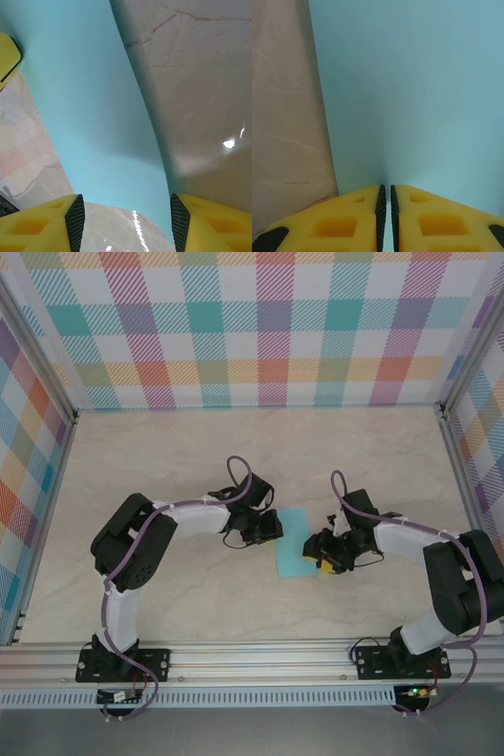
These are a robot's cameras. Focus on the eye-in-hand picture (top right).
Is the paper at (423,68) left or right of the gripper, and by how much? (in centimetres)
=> Right by 1.2cm
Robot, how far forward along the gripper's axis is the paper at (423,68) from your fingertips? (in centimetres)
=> 1.7cm
